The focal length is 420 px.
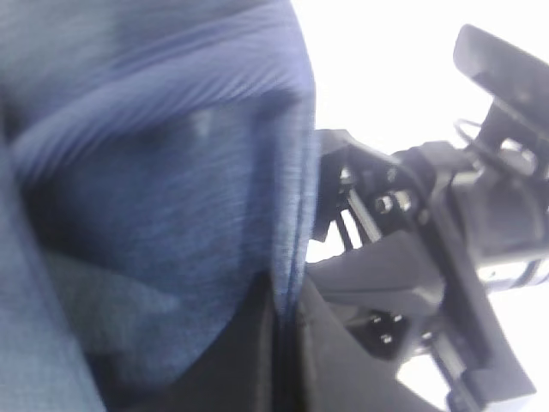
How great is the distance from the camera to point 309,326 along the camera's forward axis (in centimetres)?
8.7

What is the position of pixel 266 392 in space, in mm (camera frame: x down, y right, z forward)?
(31, -1, 66)

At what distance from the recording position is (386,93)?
1.995ft

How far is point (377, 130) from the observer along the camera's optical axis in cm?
59.5

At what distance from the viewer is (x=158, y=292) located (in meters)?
0.12

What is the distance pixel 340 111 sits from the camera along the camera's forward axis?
509 millimetres

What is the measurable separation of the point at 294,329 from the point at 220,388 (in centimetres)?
2.8

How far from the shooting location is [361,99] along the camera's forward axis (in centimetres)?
54.8

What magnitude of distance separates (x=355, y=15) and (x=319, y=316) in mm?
495

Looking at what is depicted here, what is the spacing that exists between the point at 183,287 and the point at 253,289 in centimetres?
2.5

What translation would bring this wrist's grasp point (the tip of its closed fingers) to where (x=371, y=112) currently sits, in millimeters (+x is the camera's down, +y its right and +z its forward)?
(-143, 130, 456)

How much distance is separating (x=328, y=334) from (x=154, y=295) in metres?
0.06

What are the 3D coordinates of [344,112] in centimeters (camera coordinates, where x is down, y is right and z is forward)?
(-9.7, 8.6, 51.7)

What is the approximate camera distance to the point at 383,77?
1.945ft

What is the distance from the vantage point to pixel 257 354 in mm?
77

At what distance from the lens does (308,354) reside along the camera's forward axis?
0.08m

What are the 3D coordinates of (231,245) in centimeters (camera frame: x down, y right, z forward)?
(1.5, -1.2, 11.6)

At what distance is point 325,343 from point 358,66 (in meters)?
0.50
